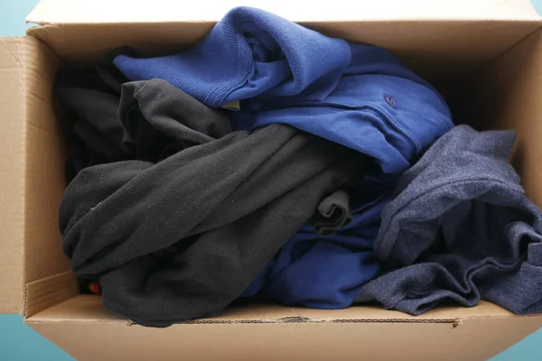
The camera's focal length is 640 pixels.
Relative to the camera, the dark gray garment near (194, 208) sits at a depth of 0.571 m.
